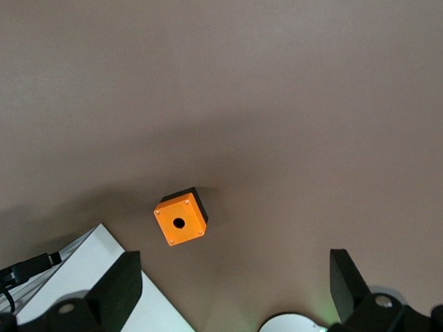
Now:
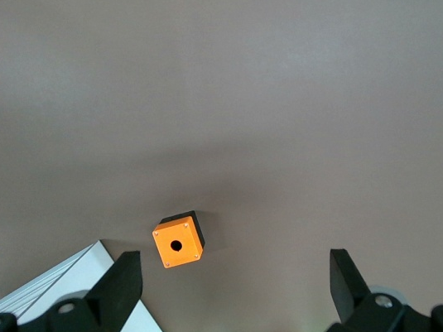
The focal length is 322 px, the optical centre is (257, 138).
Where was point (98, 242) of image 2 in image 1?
[100, 224]
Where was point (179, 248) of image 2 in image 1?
[182, 226]
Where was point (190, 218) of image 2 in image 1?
[190, 194]
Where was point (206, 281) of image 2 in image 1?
[212, 255]
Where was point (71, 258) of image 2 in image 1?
[74, 243]
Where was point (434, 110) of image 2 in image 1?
[437, 66]
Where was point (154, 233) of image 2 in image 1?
[155, 212]
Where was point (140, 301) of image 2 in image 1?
[147, 282]
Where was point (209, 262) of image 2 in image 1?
[213, 237]
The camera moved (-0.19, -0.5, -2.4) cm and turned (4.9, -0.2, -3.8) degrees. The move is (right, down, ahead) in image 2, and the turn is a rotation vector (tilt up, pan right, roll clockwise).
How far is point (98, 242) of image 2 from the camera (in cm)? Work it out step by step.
In image 1: (100, 224)
Lens distortion: small
Without the rotation = (100, 224) rotated by (-4.9, 0.2, 3.8) degrees = (91, 243)
Shift in x = 91 - 98 = -7 px, too small to triangulate
Estimated depth ≈ 66.2 cm
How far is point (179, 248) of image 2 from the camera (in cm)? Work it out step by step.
In image 1: (182, 226)
Lens distortion: small
Without the rotation = (182, 226) rotated by (-4.9, 0.2, 3.8) degrees = (174, 251)
Shift in x = 174 - 179 = -5 px, too small to triangulate
Estimated depth ≈ 61.3 cm
